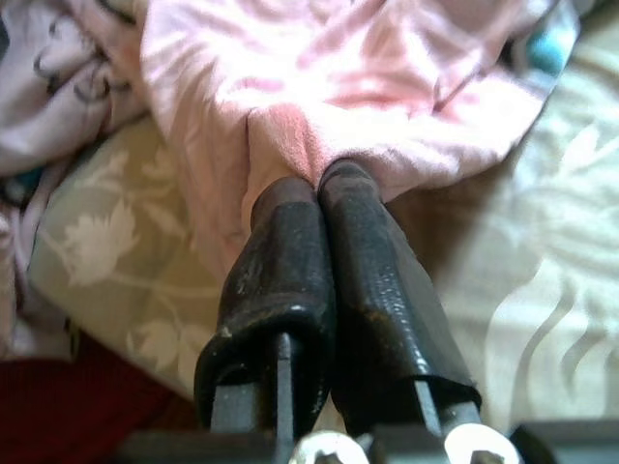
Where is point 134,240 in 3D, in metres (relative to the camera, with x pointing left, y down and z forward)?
(0.113, 0.007, 0.260)

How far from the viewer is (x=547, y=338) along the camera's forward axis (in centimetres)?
16.1

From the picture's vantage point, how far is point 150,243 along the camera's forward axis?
0.841 feet

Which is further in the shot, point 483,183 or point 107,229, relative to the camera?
point 107,229

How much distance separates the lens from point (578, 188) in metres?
0.186

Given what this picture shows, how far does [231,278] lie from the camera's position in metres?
0.068

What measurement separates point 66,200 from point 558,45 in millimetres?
352

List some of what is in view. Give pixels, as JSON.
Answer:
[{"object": "pink blanket", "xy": [319, 88]}]

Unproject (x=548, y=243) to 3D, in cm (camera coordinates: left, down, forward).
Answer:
(-11.5, 0.6, 17.8)

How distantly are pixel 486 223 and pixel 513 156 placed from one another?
45 millimetres

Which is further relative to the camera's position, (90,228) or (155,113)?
(90,228)

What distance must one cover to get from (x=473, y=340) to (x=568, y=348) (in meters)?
0.037

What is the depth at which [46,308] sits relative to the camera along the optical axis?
35.5 centimetres

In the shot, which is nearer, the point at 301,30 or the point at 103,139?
the point at 301,30

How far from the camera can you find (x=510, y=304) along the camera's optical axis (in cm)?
17.1

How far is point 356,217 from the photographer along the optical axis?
6.9 cm

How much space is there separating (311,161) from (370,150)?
0.85 inches

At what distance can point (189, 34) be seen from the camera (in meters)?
0.231
